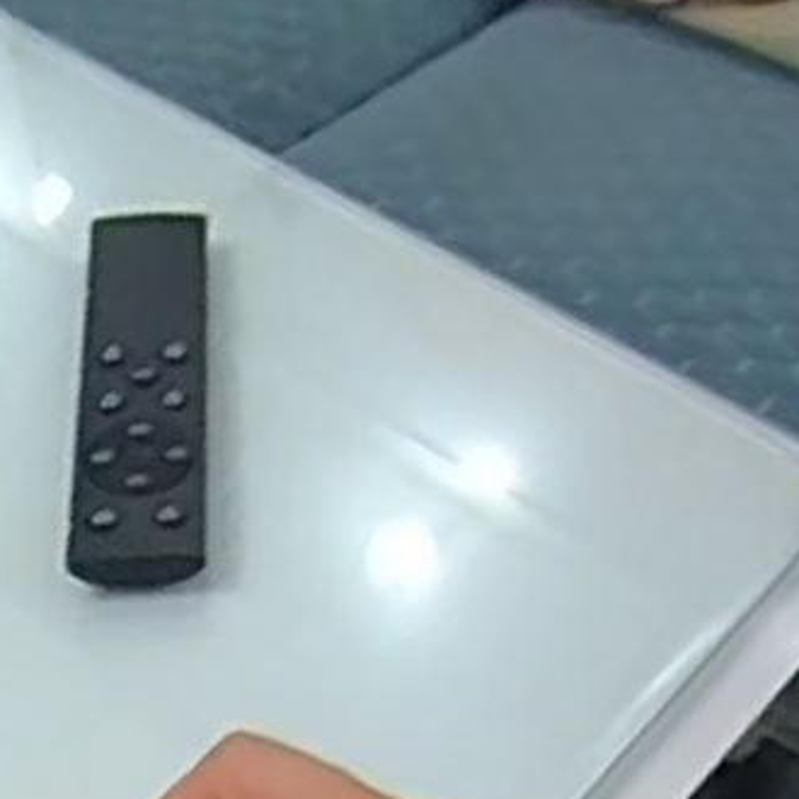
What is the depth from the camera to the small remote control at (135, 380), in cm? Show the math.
Edges: (142, 214), (135, 592)
Physical size parallel to the image plane ≈ 11.4 cm
Apparent size = √((142 − 135)² + (592 − 214)²) = 378 px
Focal length ≈ 1840 px
Distance = focal length × physical size ÷ apparent size = 1840 × 11.4 ÷ 378 = 55.5 cm
